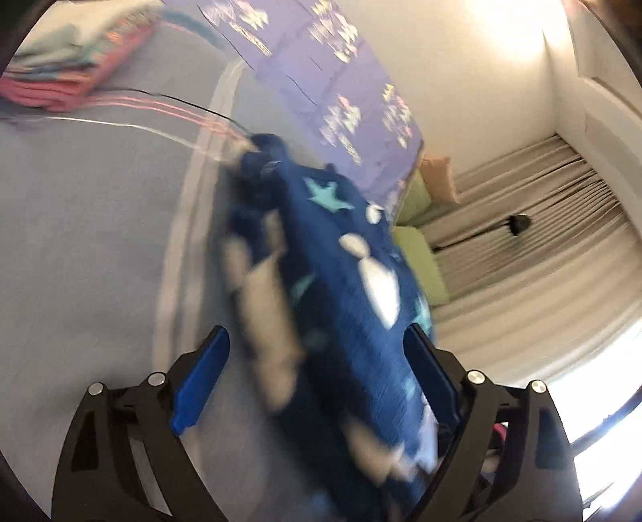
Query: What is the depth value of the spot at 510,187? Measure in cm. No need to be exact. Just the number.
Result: 132
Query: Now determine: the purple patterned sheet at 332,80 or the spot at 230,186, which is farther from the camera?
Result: purple patterned sheet at 332,80
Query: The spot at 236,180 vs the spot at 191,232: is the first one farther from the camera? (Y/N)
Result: Y
